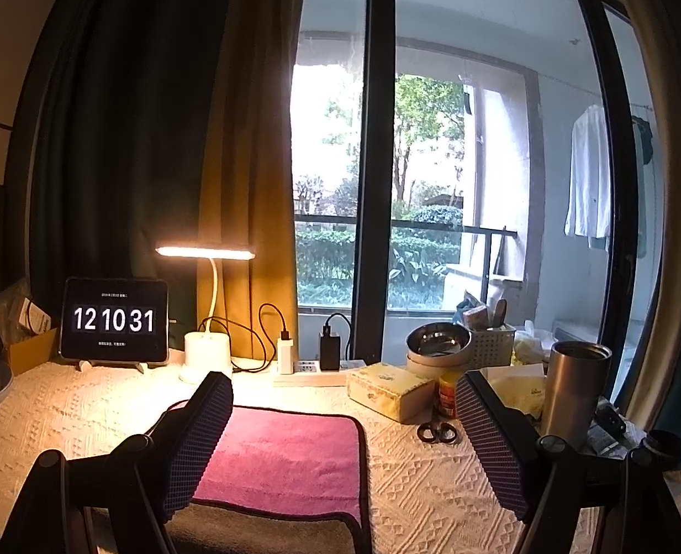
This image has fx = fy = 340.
Depth estimate for the surface at (564, 101), please.

approx. 167.7 cm

Need to know the nearer one: the surface at (82, 136) or the tissue box seen at (393, 390).

the tissue box seen at (393, 390)

Can you see a steel cup?

yes

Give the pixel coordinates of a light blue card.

light blue card not visible

